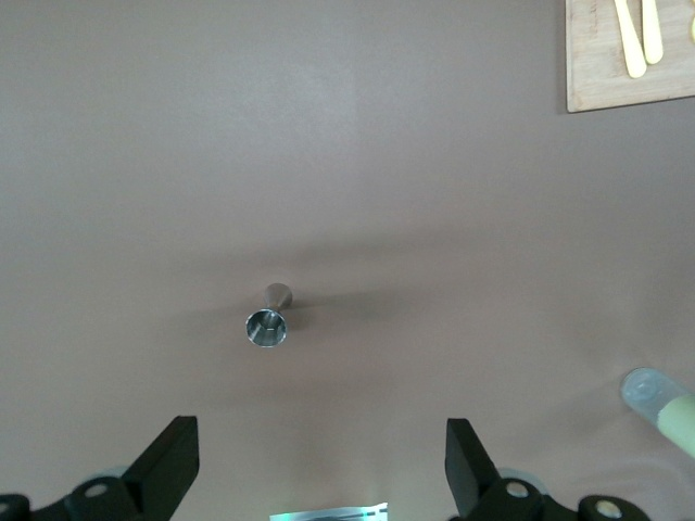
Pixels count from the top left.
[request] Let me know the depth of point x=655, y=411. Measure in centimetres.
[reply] 61 centimetres.
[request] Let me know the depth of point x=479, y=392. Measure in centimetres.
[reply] 66 centimetres.
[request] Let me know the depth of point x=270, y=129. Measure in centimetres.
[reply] 54 centimetres.
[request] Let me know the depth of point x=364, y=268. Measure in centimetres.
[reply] 60 centimetres.
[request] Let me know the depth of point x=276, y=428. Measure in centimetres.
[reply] 66 centimetres.
